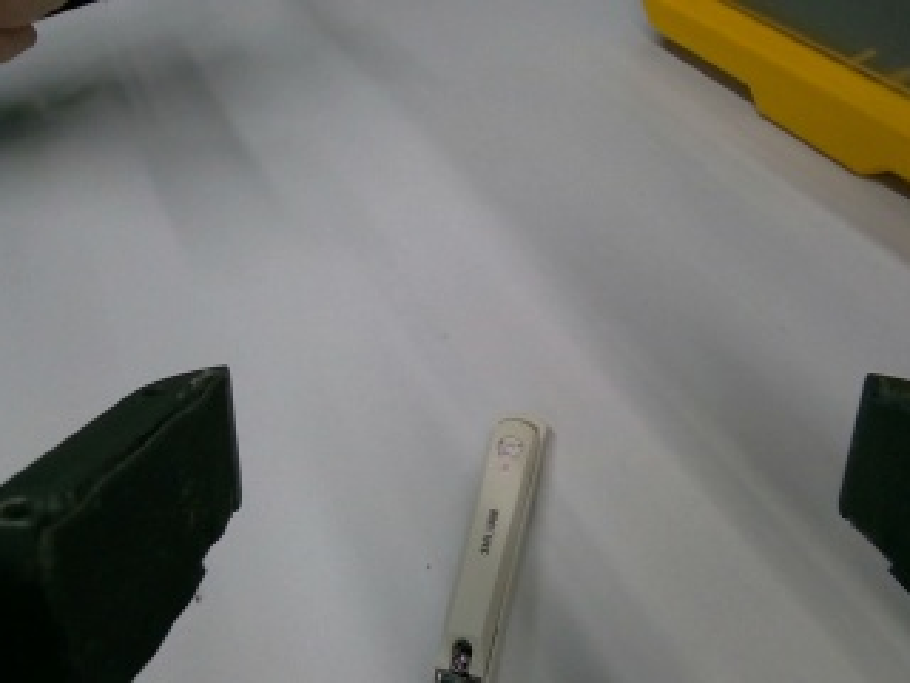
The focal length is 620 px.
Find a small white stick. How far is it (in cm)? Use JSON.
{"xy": [493, 559], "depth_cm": 14.7}
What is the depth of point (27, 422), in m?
0.200
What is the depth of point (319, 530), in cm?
16.7
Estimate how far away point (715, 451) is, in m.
0.167
